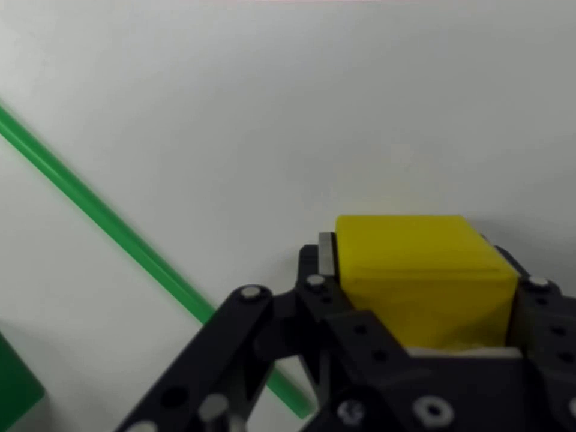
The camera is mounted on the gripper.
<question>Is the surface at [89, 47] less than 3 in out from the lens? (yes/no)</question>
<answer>no</answer>
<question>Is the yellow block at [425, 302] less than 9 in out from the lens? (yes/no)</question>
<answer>yes</answer>
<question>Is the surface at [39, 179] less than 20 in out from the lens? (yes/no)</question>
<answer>yes</answer>
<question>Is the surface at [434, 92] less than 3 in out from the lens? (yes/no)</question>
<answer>no</answer>
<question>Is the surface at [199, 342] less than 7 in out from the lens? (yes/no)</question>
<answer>yes</answer>
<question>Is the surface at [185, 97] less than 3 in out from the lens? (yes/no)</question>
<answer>no</answer>
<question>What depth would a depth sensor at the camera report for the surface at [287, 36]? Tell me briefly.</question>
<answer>6.8 in, roughly.</answer>
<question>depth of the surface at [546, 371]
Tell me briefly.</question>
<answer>Looks like 3.1 in.</answer>
